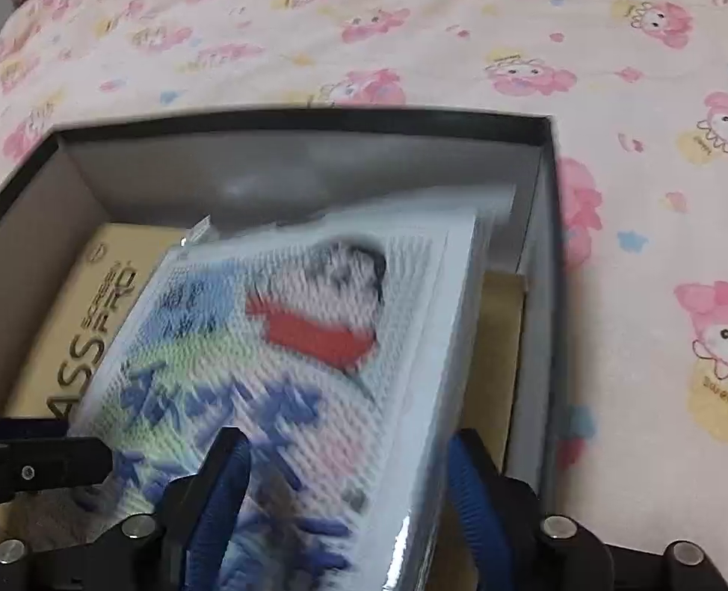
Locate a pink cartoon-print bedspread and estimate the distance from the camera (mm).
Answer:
(691,106), 289 mm

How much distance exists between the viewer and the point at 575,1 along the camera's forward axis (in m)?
0.401

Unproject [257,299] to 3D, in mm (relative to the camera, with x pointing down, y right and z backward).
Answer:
(1, -38, -162)

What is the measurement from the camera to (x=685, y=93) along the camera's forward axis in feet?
0.980

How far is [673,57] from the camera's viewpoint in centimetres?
32.4

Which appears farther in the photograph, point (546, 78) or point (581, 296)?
point (546, 78)

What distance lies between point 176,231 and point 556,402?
0.240 metres

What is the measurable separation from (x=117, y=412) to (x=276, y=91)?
1.003 ft

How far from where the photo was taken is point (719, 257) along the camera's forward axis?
0.695ft

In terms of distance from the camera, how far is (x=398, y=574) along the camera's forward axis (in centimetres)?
9.4

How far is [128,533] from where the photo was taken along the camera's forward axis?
67 mm

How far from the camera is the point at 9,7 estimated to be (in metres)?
1.511

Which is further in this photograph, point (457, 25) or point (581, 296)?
point (457, 25)

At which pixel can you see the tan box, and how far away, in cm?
(93, 323), 23.7 cm

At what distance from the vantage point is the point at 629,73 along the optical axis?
0.333 m

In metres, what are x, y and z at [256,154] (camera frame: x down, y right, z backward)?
(-0.072, -0.053, -0.221)

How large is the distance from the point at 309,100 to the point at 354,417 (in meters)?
0.314

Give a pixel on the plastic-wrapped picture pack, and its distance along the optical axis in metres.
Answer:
(309,375), 0.133 metres

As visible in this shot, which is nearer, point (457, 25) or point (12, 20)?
point (457, 25)

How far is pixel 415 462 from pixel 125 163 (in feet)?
0.792
